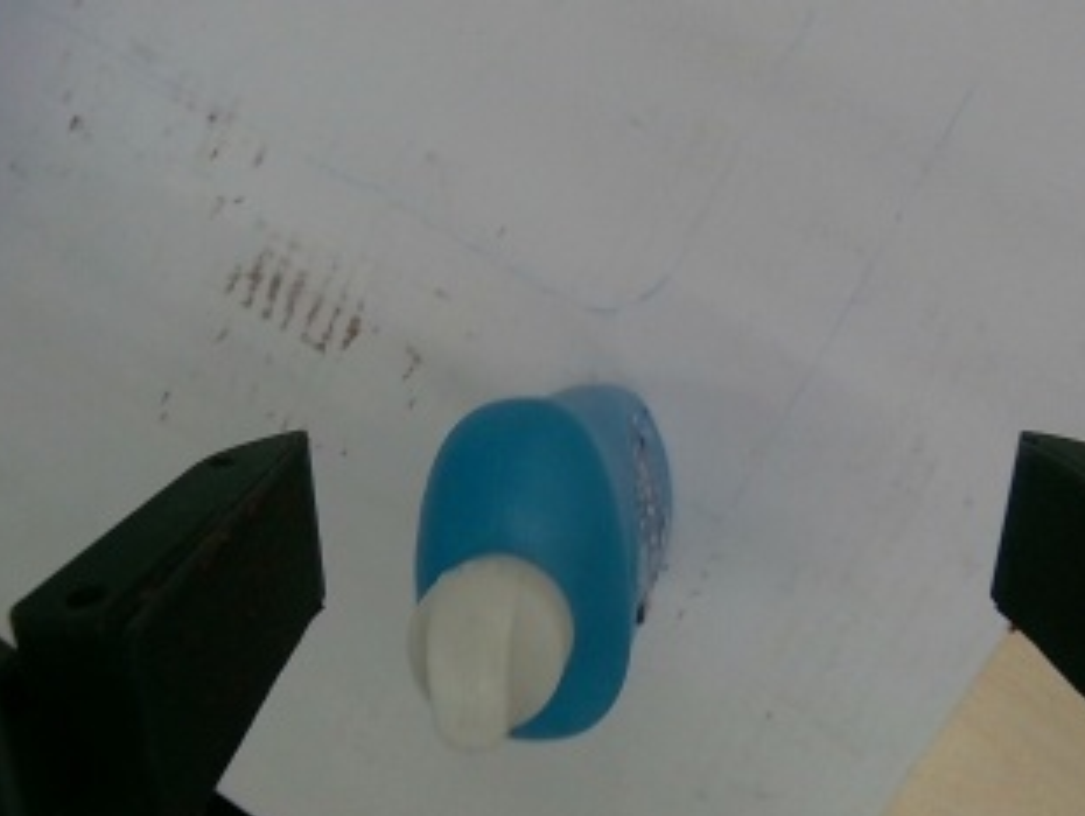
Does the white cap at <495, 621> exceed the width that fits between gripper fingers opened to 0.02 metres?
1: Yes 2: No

1

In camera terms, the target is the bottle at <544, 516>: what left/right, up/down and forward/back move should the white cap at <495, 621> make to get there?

Right: 0.008 metres, up: 0.018 metres, forward: 0.022 metres

